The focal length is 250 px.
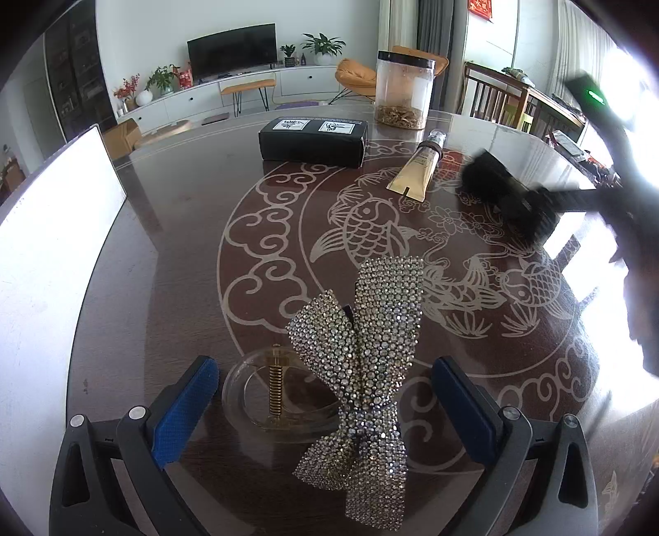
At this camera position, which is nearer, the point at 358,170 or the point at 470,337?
the point at 470,337

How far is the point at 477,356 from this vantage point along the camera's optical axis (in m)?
0.114

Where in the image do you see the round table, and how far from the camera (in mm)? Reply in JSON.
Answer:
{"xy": [173, 247], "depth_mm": 164}

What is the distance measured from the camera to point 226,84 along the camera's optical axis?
1742mm

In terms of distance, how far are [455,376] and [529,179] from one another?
0.343 m

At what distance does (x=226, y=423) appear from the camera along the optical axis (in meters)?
0.098

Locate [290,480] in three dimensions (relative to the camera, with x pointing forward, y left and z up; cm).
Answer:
(8.3, 1.3, -8.1)

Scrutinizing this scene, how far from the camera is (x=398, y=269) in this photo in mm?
85

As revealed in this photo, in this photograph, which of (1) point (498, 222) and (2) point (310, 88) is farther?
(2) point (310, 88)

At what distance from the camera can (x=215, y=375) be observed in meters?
0.106

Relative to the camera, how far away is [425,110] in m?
0.289

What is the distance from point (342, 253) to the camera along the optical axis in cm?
15.6

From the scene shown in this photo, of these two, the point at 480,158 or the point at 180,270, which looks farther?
the point at 480,158

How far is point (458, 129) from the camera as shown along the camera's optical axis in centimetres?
33.5

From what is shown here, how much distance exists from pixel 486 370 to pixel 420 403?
44 mm

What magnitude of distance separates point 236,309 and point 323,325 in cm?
7.0

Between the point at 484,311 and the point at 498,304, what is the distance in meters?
0.014

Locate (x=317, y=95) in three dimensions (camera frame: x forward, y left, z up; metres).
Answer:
(2.030, 0.051, 1.922)
